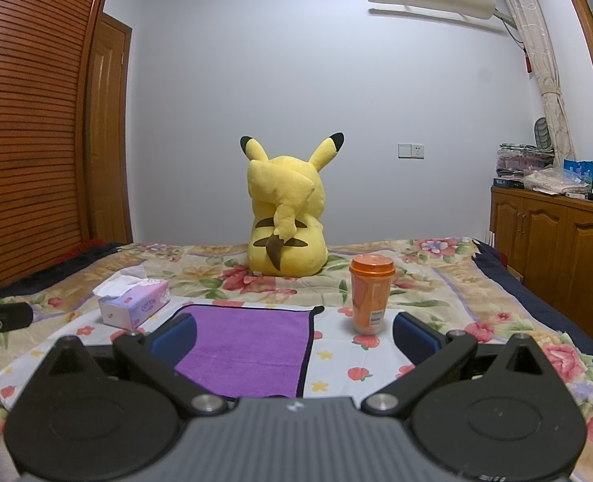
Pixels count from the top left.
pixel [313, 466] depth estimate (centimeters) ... 3.8
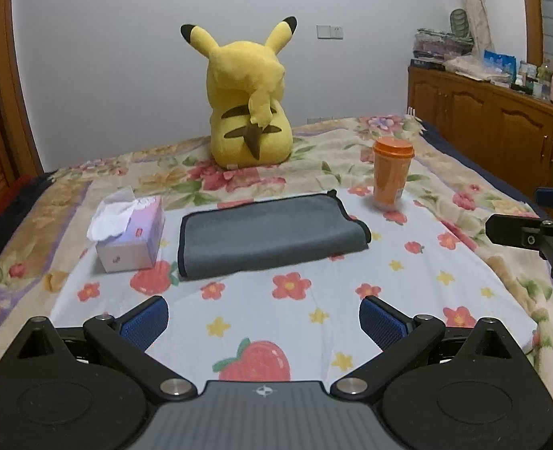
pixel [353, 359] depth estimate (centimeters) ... 29.6
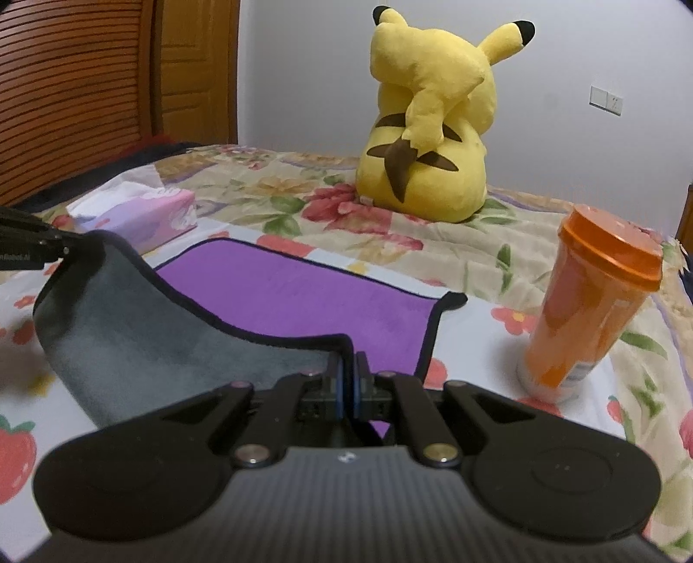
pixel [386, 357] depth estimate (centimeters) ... 22.9
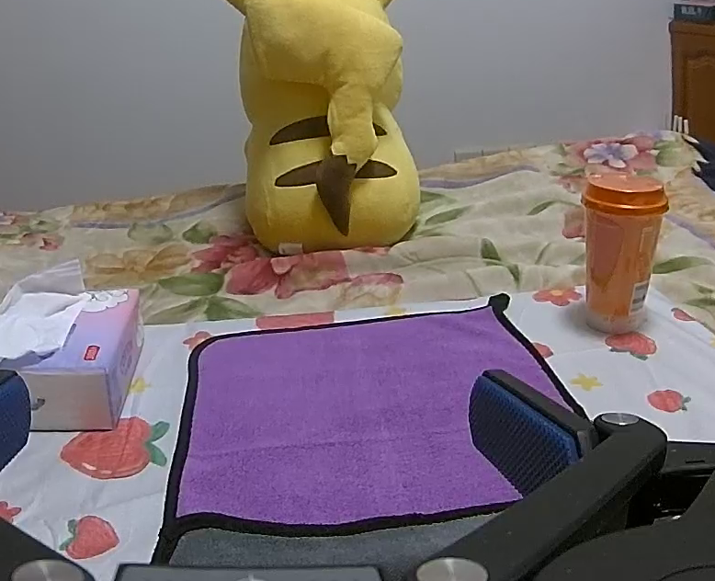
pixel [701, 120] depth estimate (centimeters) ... 184.1
